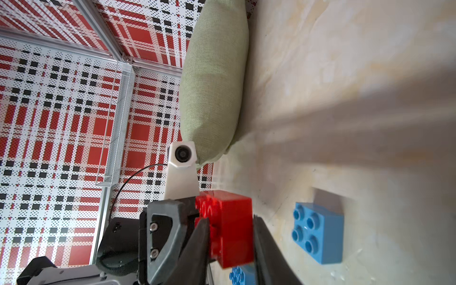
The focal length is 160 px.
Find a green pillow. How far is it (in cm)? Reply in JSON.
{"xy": [214, 65], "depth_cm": 30.4}
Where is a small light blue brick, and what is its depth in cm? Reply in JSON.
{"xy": [317, 233], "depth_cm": 12.1}
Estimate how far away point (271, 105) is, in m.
0.255
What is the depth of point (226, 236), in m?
0.089
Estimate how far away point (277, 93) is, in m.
0.242
